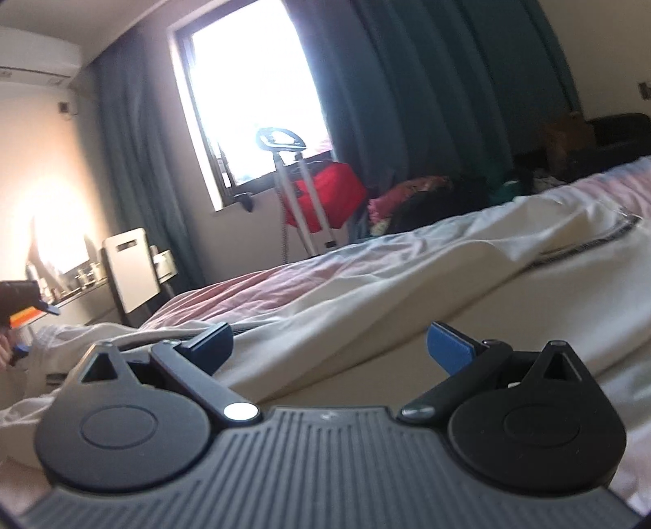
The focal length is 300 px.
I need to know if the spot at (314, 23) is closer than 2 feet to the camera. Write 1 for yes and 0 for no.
0
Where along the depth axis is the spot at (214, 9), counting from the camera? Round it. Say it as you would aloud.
five feet
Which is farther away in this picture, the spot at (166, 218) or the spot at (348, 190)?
the spot at (166, 218)
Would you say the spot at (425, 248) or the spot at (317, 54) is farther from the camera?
the spot at (317, 54)
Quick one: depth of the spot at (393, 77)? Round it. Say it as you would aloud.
four feet
